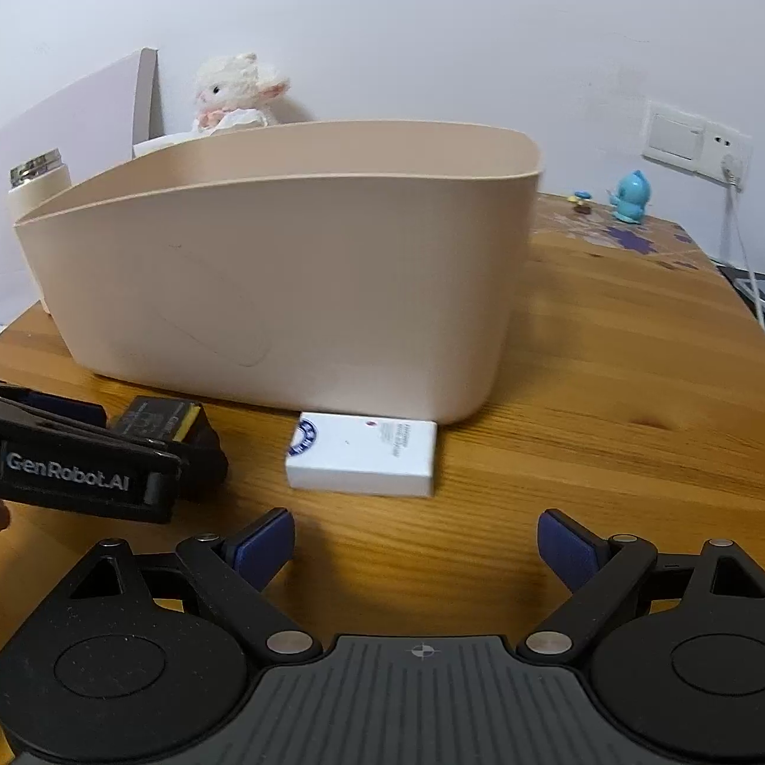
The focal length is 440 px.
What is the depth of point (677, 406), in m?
0.216
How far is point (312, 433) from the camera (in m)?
0.174
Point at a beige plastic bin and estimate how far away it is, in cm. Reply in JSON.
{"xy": [331, 266], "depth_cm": 13.3}
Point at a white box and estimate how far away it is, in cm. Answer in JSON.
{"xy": [338, 452], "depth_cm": 16.8}
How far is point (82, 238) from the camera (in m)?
0.133
